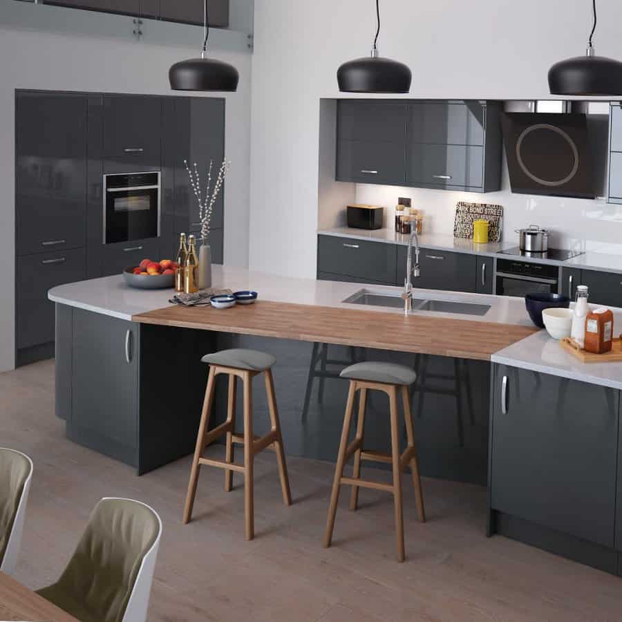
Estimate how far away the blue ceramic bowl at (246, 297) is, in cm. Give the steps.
Opposite edges: (232, 295), (257, 295)
Real size ≈ 14.0 cm
Apparent size = 257 − 232 = 25 px
Focal length ≈ 920 px
Depth = focal length × real size / apparent size = 920 × 14.0 / 25 = 515.2 cm
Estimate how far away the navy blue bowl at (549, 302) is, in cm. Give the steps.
Opposite edges: (525, 303), (569, 303)
Real size ≈ 22.1 cm
Apparent size = 569 − 525 = 44 px
Depth = focal length × real size / apparent size = 920 × 22.1 / 44 = 462.1 cm
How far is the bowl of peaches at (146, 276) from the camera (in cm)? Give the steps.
Opposite edges: (123, 273), (176, 275)
Real size ≈ 31.3 cm
Apparent size = √((176 − 123)² + (275 − 273)²) = 53 px
Depth = focal length × real size / apparent size = 920 × 31.3 / 53 = 543.3 cm
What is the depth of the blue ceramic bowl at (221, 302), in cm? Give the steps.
Opposite edges: (210, 303), (235, 300)
Real size ≈ 14.1 cm
Apparent size = √((235 − 210)² + (303 − 300)²) = 25 px
Depth = focal length × real size / apparent size = 920 × 14.1 / 25 = 518.9 cm
